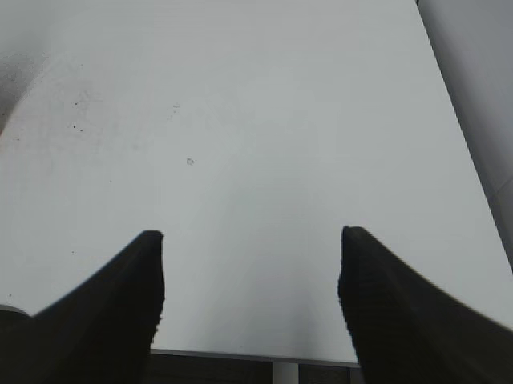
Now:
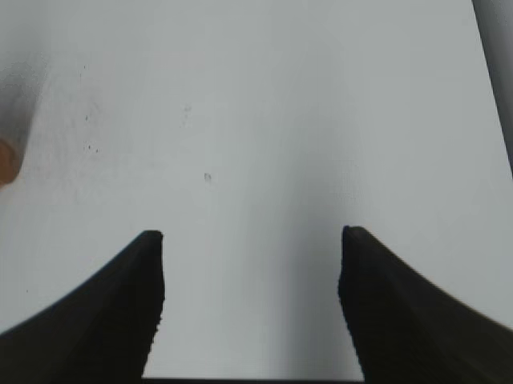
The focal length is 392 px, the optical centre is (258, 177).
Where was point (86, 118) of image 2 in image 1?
[76, 103]
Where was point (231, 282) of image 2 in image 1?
[205, 258]
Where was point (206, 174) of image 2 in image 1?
[189, 159]
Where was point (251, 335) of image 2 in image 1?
[222, 312]
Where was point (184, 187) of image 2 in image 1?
[165, 168]
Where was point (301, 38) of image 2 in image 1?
[286, 63]
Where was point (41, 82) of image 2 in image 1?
[36, 71]
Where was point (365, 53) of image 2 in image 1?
[343, 79]
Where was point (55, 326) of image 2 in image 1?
on the gripper
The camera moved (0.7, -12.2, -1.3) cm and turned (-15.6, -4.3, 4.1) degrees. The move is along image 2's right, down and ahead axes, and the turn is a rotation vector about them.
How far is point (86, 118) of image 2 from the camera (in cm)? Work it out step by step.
Match in image 1: (76, 103)
Lens distortion: small
Without the rotation = (76, 103) rotated by (15.6, 4.3, -4.1) degrees = (88, 2)
Parallax in y = 2 - 118 = -116 px
Pixels from centre = 2 - 177 = -175 px
Depth = (focal length * move down - pixels from centre * move ahead) / parallax = (392 * (-12.2) - (-175) * (-1.3)) / (-116) = (-4782.4 - 227.5) / (-116) = -5009.9 / (-116) = 43.2 cm
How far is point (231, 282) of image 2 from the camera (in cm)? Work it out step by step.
Match in image 1: (205, 258)
Lens distortion: small
Without the rotation = (205, 258) rotated by (15.6, 4.3, -4.1) degrees = (238, 152)
Parallax in y = 152 - 282 = -130 px
Pixels from centre = 152 - 177 = -25 px
Depth = (focal length * move down - pixels from centre * move ahead) / parallax = (392 * (-12.2) - (-25) * (-1.3)) / (-130) = (-4782.4 - 32.5) / (-130) = -4814.9 / (-130) = 37.0 cm
